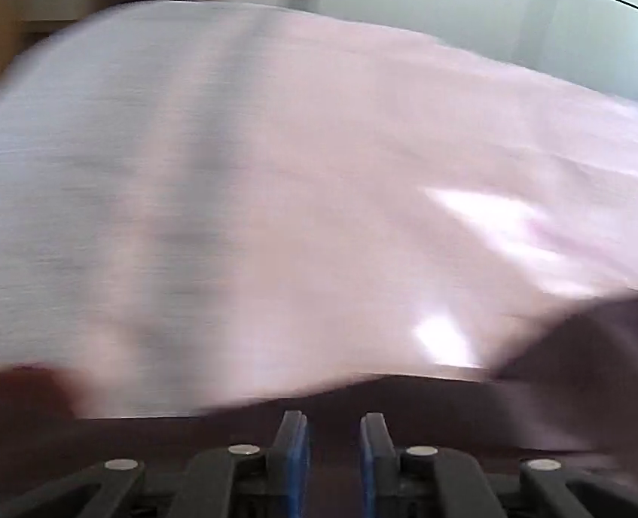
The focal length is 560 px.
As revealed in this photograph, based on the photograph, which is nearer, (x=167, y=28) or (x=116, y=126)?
(x=116, y=126)

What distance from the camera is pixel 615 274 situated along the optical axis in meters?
0.530

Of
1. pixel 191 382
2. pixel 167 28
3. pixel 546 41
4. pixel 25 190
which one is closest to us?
pixel 191 382

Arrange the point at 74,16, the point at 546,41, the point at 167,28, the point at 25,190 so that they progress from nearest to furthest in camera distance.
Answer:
the point at 25,190 → the point at 167,28 → the point at 546,41 → the point at 74,16

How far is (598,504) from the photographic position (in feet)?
0.250

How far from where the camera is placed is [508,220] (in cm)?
56.2

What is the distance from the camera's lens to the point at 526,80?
1.033 m

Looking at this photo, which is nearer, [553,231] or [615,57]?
[553,231]

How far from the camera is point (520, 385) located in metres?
0.378

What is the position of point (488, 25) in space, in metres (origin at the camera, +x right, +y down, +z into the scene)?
(0.630, -0.901, 1.929)

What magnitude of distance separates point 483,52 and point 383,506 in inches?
84.95

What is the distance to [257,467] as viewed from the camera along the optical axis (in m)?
0.101

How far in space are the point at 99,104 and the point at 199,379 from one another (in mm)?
372

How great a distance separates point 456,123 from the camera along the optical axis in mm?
755

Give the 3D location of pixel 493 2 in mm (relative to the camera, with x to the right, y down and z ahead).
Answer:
(638, -978, 1877)

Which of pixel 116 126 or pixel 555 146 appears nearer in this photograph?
pixel 116 126

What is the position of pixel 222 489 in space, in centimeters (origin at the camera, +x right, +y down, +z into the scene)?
(-1.6, 3.7, 8.4)

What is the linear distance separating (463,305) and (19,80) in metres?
0.576

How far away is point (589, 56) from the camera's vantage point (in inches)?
77.97

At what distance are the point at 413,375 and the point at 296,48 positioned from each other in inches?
24.04

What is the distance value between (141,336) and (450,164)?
0.417 metres

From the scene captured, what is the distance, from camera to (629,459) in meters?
0.330

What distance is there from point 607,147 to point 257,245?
0.703m
